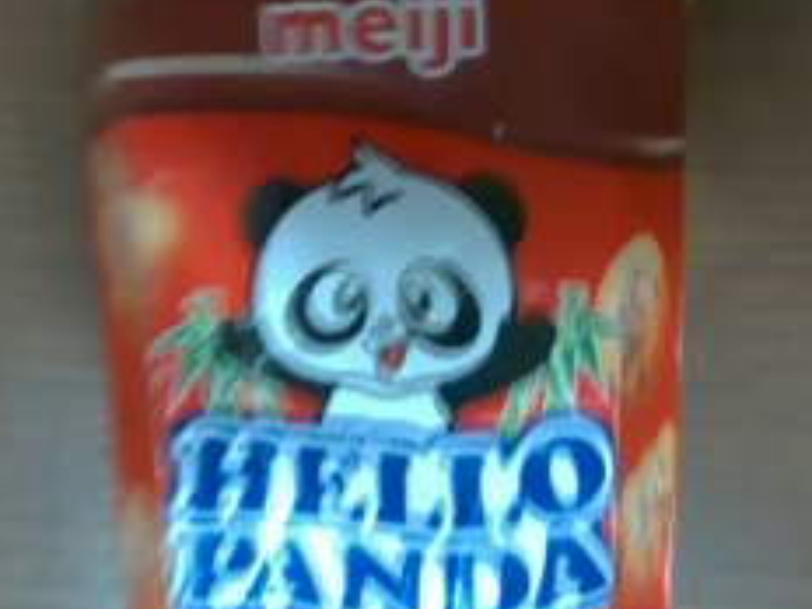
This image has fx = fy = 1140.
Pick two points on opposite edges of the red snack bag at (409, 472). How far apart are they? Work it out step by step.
Actual size ≈ 7.3 cm
Edges: (122, 479), (675, 466)
Size in the image = sqrt((675 - 122)^2 + (479 - 466)^2) = 553 px
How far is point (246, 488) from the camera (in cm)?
14.0
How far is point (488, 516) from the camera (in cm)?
13.7
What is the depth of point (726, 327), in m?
0.18
